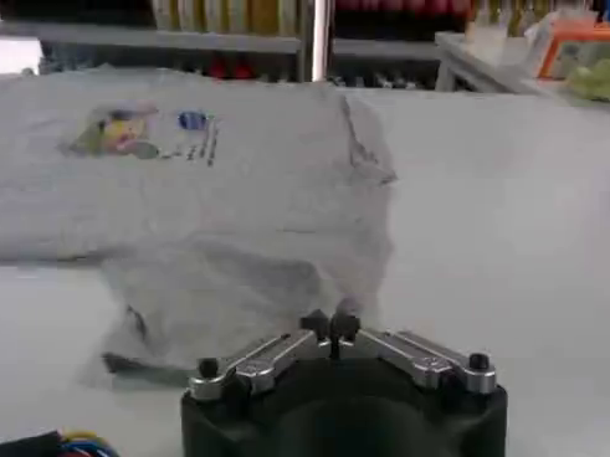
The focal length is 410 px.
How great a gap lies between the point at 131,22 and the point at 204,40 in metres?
0.236

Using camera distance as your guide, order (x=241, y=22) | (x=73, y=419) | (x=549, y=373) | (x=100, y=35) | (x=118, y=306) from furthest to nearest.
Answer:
(x=241, y=22)
(x=100, y=35)
(x=118, y=306)
(x=549, y=373)
(x=73, y=419)

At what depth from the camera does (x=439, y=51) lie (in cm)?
131.5

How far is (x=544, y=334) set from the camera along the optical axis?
0.926 feet

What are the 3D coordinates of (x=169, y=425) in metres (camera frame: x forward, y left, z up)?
(0.217, 0.072, -0.104)

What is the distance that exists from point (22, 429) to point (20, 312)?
0.095m

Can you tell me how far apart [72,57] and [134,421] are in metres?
1.353

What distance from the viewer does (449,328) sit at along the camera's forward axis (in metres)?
0.282

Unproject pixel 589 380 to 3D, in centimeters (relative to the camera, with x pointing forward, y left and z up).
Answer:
(25.2, -18.3, -9.8)

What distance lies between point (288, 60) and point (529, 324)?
1.195 metres

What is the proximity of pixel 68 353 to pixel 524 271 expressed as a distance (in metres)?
0.345

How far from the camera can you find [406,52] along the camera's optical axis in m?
1.346

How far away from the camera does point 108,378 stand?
0.242 m

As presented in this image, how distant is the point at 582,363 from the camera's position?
263 millimetres

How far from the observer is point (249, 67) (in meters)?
1.314

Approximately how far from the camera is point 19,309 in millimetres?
286

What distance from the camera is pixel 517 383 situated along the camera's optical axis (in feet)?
0.812

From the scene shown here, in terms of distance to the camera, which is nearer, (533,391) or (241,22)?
(533,391)

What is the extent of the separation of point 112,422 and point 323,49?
1125mm

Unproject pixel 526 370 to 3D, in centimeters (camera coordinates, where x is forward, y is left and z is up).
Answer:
(25.6, -14.3, -9.2)

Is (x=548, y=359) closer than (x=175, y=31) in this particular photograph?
Yes

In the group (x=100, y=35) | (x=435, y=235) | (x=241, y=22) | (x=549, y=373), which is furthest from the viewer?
(x=241, y=22)

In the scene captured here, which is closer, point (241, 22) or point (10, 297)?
point (10, 297)
